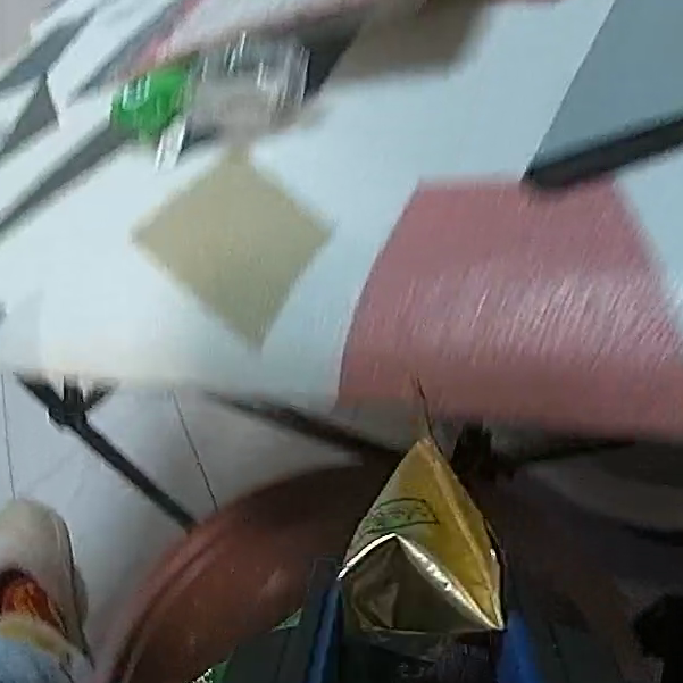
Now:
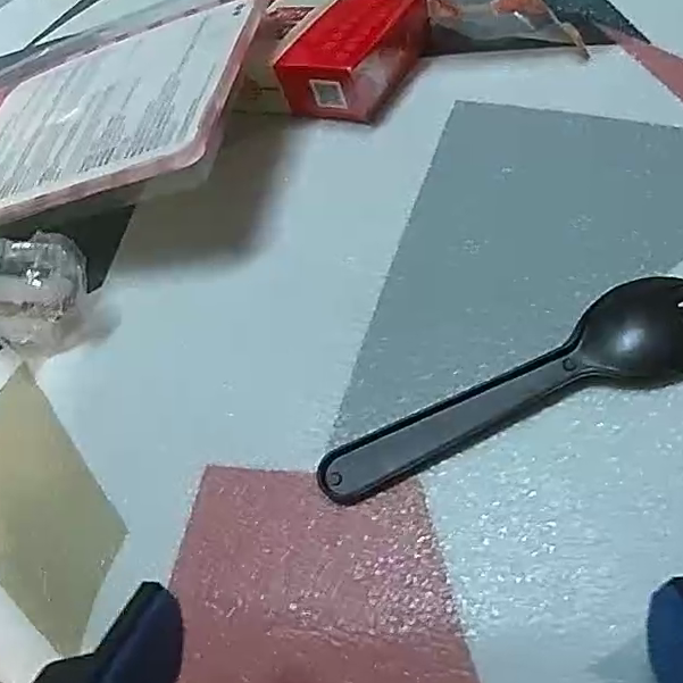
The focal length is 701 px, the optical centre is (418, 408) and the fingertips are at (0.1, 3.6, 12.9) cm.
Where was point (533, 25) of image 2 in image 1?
out of view
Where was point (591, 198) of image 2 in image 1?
out of view
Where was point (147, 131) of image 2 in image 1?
out of view
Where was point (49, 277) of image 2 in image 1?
[276, 72]
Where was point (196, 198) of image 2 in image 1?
[405, 33]
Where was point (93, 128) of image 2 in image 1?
out of view
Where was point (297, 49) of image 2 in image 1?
out of view
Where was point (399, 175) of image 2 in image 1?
[579, 26]
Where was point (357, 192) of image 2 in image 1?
[544, 36]
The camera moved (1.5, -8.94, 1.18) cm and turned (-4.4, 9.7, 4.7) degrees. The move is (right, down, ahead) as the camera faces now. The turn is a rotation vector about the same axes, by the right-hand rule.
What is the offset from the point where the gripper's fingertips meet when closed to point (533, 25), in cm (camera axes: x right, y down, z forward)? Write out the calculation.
Same point in image 1: out of view, so can't triangulate
Depth ≈ 21.6 cm
Right of the camera ≈ 4.0 cm
Down from the camera ≈ -13.4 cm
Offset = (right, down, depth) - fingertips = (4.0, -13.4, 21.6) - (0.1, 3.6, 12.9) = (3.9, -17.0, 8.7) cm
Between the fingers? no
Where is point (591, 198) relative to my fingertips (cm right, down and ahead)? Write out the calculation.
Same point in image 1: out of view, so can't triangulate
Depth ≈ 18.6 cm
Right of the camera ≈ 4.8 cm
Down from the camera ≈ -5.9 cm
Offset = (right, down, depth) - fingertips = (4.8, -5.9, 18.6) - (0.1, 3.6, 12.9) = (4.7, -9.5, 5.7) cm
Between the fingers? no
